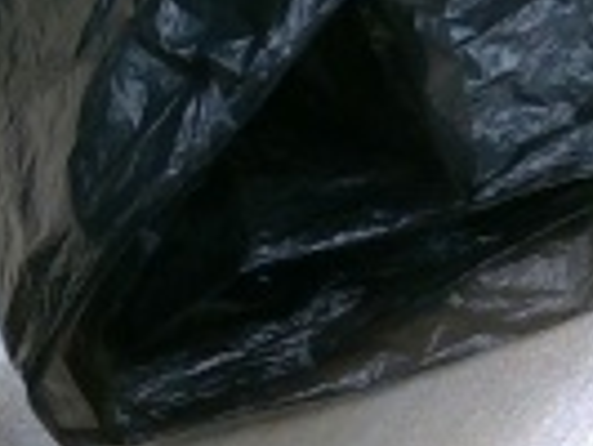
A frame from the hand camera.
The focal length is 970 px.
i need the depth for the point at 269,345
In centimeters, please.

9.9 cm

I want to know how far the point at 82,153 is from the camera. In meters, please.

0.064 m

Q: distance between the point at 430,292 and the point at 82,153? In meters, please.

0.050 m

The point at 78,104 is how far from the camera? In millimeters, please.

65 mm

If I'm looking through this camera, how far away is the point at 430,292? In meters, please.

0.103 m

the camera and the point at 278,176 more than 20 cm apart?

No

